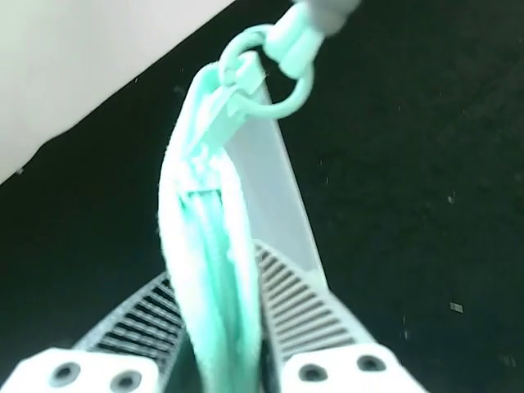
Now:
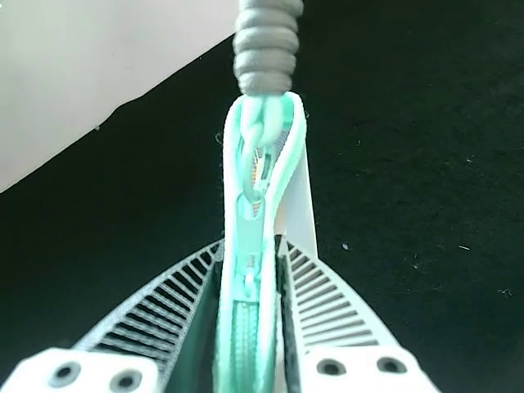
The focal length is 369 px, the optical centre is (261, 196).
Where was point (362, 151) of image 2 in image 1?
[331, 190]
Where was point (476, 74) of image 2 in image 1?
[446, 94]
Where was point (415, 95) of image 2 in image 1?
[382, 121]
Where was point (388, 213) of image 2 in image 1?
[369, 266]
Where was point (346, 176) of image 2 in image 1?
[317, 222]
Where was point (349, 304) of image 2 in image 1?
on the gripper
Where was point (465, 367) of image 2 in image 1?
out of view
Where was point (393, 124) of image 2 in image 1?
[362, 156]
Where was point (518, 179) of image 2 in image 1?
[506, 220]
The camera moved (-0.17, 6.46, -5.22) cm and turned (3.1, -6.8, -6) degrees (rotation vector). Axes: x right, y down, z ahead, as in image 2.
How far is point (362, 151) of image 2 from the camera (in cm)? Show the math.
In image 1: (331, 190)
Lens distortion: small
Without the rotation = (331, 190) rotated by (-3.1, 6.8, 6) degrees = (377, 220)
Shift in y = 220 - 151 = 69 px
Pixels from centre = 220 - 196 = 24 px
Depth = (focal length * move down - pixels from centre * move ahead) / shift = (369 * 6.46 - 24 * (-5.22)) / 69 = (2383.74 - (-125.28)) / 69 = 2509.02 / 69 = 36.4 cm
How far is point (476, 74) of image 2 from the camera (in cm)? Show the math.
In image 1: (446, 94)
Lens distortion: small
Without the rotation = (446, 94) rotated by (-3.1, 6.8, 6) degrees = (511, 132)
Shift in y = 132 - 74 = 58 px
Pixels from centre = 132 - 196 = -64 px
Depth = (focal length * move down - pixels from centre * move ahead) / shift = (369 * 6.46 - (-64) * (-5.22)) / 58 = (2383.74 - 334.08) / 58 = 2049.66 / 58 = 35.3 cm
